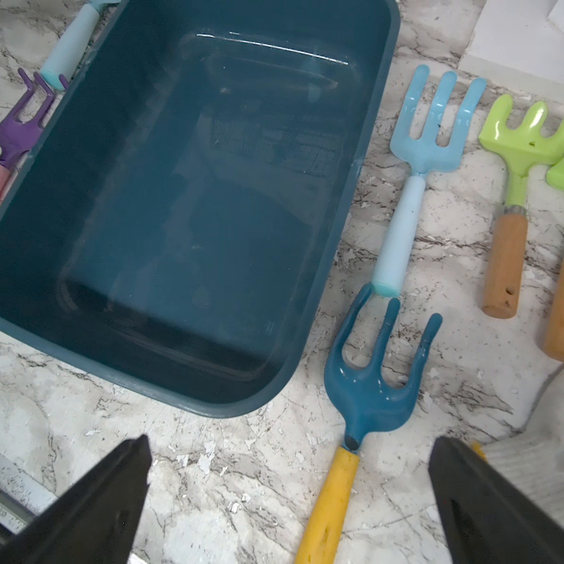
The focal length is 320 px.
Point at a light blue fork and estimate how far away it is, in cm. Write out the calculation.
Position in the image: (427, 157)
Edge pixels: (377, 294), (452, 71)
Apparent size = sqrt((452 - 377)^2 + (294 - 71)^2) = 235 px
Real size ≈ 20.6 cm
Distance = focal length * real size / apparent size = 320 * 20.6 / 235 = 28.1 cm
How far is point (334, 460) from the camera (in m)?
0.22
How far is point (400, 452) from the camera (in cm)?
23.4
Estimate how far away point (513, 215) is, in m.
0.26
